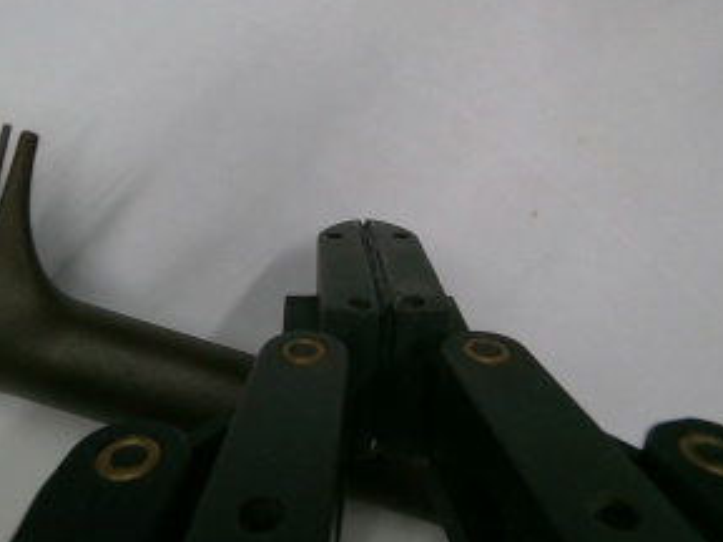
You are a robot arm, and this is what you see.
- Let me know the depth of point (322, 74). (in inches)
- approximately 5.0 inches
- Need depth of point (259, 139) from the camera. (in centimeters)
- approximately 12.0 centimeters
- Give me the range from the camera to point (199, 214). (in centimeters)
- approximately 11.4 centimeters
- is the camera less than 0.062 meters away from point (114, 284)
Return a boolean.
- false
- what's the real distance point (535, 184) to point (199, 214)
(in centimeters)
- approximately 7.6 centimeters
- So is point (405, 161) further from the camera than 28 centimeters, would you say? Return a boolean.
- false
